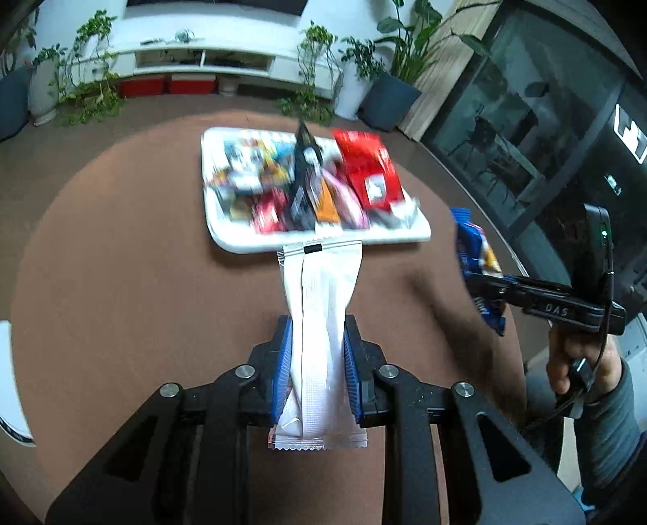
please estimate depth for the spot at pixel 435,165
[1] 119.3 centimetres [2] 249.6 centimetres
2

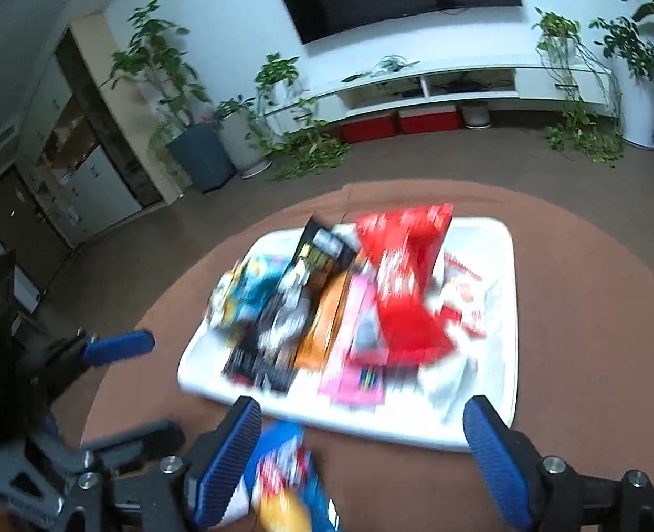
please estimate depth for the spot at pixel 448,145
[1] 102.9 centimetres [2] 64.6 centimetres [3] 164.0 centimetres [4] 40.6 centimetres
3

